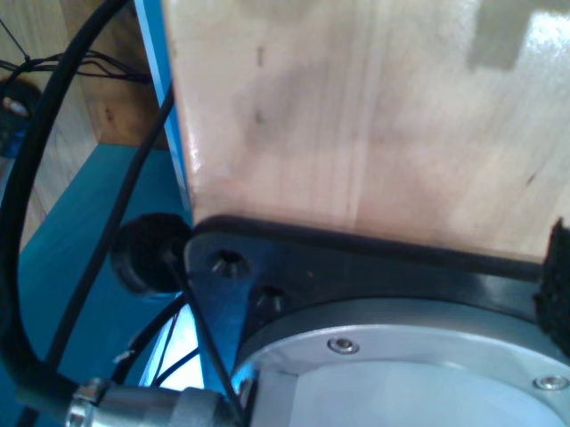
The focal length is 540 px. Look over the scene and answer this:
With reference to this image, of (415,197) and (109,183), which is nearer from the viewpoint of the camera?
(415,197)

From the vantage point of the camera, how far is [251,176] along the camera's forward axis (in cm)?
12.2

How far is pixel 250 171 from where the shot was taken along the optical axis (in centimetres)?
12.1

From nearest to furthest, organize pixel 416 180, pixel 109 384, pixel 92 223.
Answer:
1. pixel 416 180
2. pixel 109 384
3. pixel 92 223

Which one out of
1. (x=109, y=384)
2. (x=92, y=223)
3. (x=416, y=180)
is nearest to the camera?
(x=416, y=180)

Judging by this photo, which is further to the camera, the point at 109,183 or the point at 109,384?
the point at 109,183

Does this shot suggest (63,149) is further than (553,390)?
Yes

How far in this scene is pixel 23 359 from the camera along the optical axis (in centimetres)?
15.8

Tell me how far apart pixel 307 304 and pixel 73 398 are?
0.227ft

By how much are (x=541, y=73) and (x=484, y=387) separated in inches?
3.27

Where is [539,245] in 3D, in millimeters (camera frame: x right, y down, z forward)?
(56, 6, 119)

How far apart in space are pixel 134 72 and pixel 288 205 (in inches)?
39.52

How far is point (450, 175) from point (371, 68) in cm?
2.9

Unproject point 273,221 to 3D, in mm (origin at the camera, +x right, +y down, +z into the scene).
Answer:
(-2, 1, 130)

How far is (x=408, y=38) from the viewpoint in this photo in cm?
9.3

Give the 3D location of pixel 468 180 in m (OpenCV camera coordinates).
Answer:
(0.038, -0.007, 0.111)

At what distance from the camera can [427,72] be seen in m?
0.10

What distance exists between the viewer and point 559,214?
11.2cm

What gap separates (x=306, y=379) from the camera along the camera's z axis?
152 millimetres

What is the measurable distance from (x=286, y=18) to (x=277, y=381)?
0.10 meters

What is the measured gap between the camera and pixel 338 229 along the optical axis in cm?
12.8

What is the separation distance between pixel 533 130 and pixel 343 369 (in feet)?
0.26

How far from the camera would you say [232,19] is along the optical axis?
0.317ft
